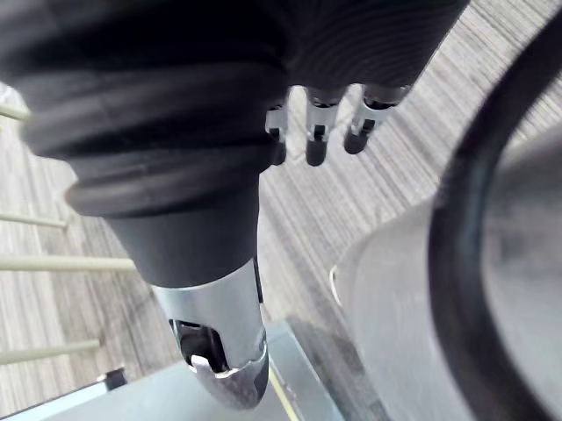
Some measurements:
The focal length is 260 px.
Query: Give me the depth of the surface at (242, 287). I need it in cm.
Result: Approx. 7.4 centimetres
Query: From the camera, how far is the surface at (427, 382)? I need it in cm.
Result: Approx. 13.4 centimetres
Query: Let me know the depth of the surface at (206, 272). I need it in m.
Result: Approx. 0.066 metres
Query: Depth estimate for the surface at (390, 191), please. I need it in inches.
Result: Approx. 18.0 inches
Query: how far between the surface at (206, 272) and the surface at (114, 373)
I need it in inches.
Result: Approx. 33.0 inches
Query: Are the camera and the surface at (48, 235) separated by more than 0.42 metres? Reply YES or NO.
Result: YES
